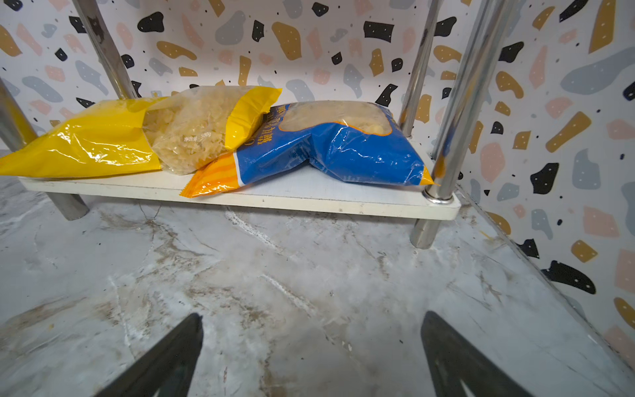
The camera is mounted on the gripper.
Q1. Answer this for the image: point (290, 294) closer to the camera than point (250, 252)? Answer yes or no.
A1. Yes.

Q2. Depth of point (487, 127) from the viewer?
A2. 39.7 cm.

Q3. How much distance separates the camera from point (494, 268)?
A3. 24.8 cm.

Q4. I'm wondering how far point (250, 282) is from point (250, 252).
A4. 3.8 cm.

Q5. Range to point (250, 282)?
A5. 23.0 cm.

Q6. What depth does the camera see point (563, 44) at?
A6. 28.1 cm.

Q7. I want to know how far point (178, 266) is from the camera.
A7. 24.4 cm.

